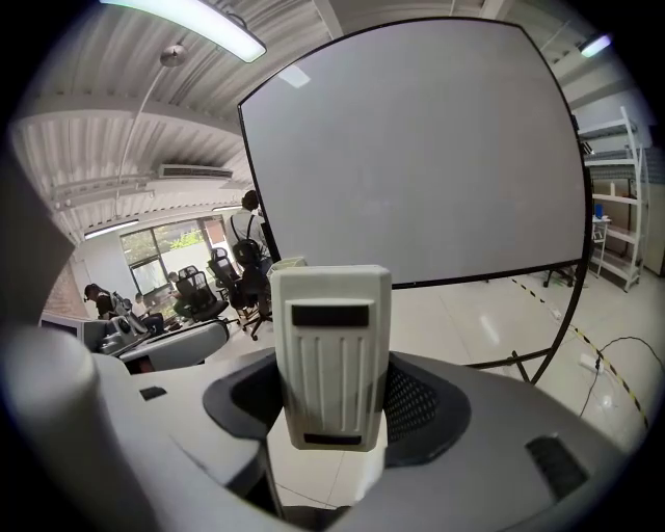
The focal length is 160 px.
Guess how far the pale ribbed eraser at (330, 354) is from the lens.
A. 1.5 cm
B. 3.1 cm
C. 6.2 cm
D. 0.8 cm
C

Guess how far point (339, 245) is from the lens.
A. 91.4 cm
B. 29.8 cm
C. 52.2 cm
C

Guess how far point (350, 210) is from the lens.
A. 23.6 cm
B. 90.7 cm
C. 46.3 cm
C

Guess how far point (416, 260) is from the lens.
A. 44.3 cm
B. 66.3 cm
A

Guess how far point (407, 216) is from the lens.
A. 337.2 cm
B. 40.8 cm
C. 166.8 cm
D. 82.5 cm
B

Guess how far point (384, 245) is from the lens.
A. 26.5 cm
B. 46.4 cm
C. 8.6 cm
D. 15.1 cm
B

